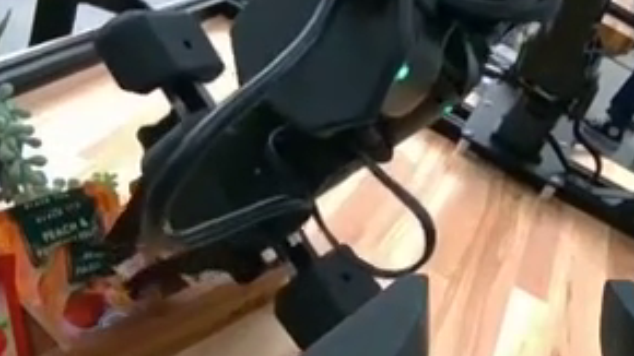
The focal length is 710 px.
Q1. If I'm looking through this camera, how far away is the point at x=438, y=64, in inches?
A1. Approximately 11.4 in

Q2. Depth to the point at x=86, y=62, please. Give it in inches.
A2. Approximately 25.5 in

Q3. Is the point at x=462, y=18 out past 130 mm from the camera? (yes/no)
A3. Yes

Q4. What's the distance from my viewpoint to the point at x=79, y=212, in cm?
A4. Approximately 40.8 cm

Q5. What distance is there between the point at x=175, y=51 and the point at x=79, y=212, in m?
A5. Approximately 0.111 m

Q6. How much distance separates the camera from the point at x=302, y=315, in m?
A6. Approximately 0.347 m

